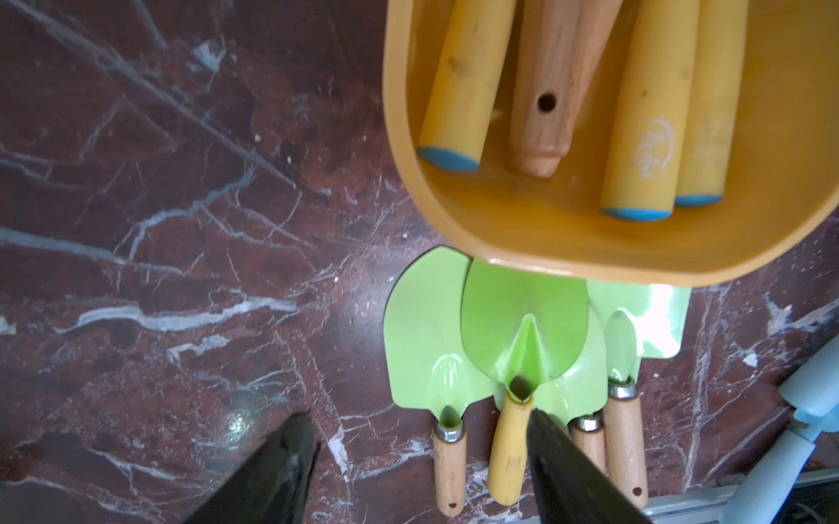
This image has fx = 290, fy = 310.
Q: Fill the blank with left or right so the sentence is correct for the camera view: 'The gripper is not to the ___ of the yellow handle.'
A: right
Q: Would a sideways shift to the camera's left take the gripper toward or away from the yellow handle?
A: away from
